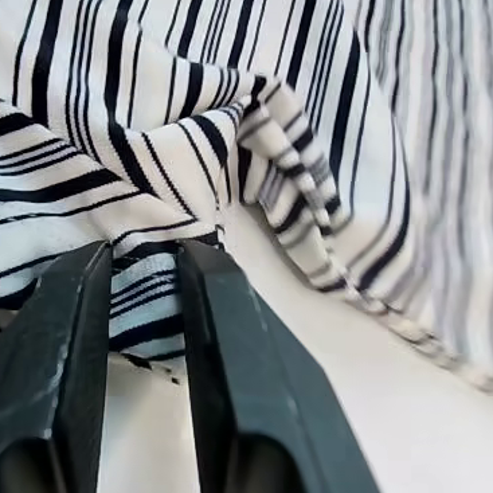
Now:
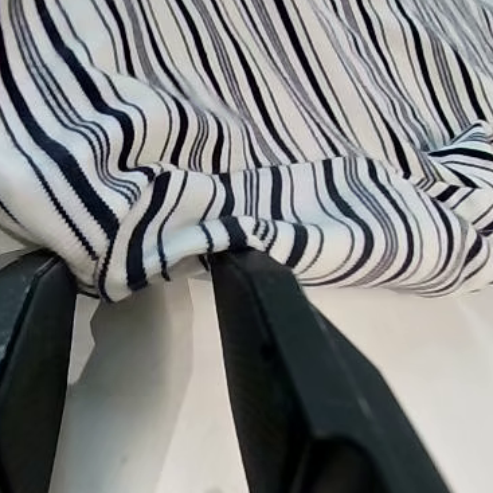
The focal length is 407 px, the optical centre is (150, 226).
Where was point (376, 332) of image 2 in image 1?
out of view
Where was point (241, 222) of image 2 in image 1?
moved
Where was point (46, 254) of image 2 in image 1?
on the gripper
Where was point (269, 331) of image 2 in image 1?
on the gripper
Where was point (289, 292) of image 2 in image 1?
on the gripper
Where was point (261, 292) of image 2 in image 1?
on the gripper
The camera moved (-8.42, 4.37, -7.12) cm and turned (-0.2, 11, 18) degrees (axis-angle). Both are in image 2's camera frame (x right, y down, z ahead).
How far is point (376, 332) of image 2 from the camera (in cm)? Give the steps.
In image 1: out of view, so can't triangulate
Depth by eye ≈ 13.6 cm
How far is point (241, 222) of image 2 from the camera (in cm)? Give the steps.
In image 1: it moved, so can't triangulate
Depth by eye ≈ 9.4 cm
